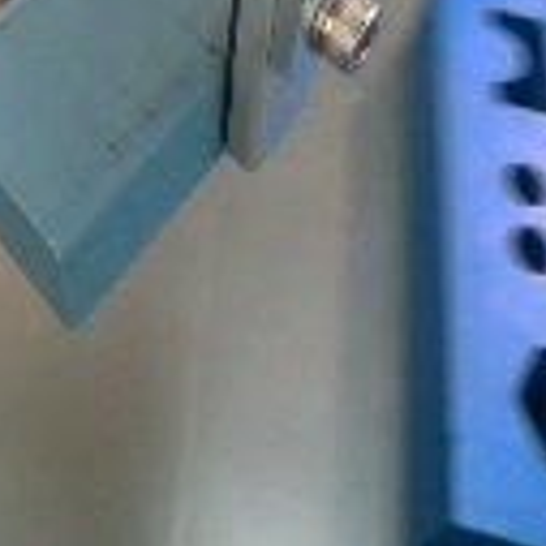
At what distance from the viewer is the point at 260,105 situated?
0.438ft

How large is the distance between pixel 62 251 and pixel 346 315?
237 millimetres

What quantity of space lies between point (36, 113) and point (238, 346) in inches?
8.16

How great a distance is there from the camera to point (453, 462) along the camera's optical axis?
268 millimetres

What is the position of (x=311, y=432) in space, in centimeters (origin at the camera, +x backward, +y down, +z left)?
(-31.4, 5.2, -1.6)

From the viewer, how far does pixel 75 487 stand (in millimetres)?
281

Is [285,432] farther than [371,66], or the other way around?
[371,66]

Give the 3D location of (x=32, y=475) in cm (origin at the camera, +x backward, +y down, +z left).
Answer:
(-27.8, 6.4, 10.1)

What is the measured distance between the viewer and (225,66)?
0.13m

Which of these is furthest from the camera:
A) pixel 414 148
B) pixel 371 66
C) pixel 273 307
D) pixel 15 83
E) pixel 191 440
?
pixel 371 66

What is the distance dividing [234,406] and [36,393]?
88 mm

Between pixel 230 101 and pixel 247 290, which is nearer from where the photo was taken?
pixel 230 101

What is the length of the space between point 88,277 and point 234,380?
7.58 inches

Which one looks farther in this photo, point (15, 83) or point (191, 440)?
point (191, 440)

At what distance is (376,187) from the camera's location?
1.221ft

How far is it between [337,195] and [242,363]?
9.1cm

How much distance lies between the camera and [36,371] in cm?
29.4

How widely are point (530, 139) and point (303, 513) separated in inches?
6.61

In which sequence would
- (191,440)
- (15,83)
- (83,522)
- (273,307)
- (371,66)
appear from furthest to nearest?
(371,66) → (273,307) → (191,440) → (83,522) → (15,83)

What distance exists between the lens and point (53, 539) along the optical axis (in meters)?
0.27

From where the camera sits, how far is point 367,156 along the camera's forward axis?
379mm

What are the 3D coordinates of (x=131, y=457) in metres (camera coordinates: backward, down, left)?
(-0.291, 0.060, 0.061)

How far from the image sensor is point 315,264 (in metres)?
0.35
